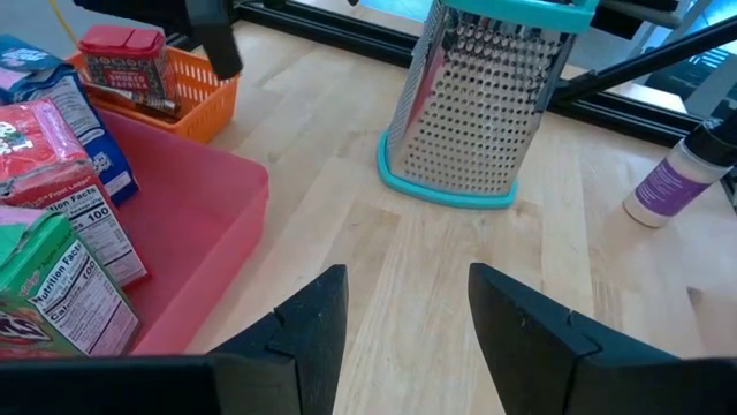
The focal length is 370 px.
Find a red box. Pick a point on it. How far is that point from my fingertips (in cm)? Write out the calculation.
Where the fingertips would meet: pixel (406, 276), depth ≈ 11.0 cm
Red box: pixel (123, 51), depth ≈ 33.2 cm
Ahead = object depth - fingertip depth = 33.2 - 11.0 = 22.2 cm
Right of the fingertips ≈ -23.3 cm
Down from the fingertips ≈ -16.3 cm
Straight-line distance = √(ahead² + right² + down²) = √(22.2² + (-23.3)² + (-16.3)²) = 36.1 cm
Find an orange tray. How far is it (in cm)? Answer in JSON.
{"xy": [200, 120], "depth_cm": 35.0}
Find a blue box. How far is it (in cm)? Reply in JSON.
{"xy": [37, 75], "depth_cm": 23.1}
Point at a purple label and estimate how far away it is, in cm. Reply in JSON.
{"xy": [666, 190], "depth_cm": 37.4}
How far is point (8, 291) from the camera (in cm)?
15.1
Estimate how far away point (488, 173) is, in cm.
36.4
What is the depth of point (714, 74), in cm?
120.2
